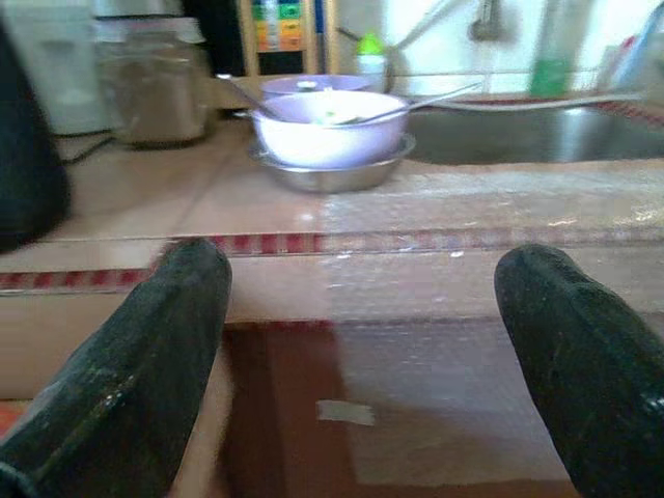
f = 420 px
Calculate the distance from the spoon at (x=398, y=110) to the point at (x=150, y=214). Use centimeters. 24.1 cm
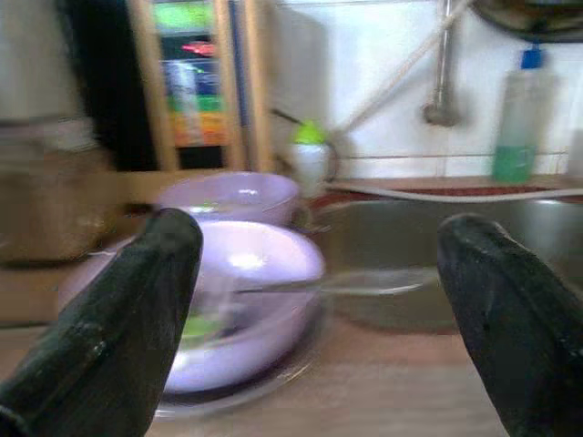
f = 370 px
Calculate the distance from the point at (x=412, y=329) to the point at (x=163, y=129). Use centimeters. 37.1 cm
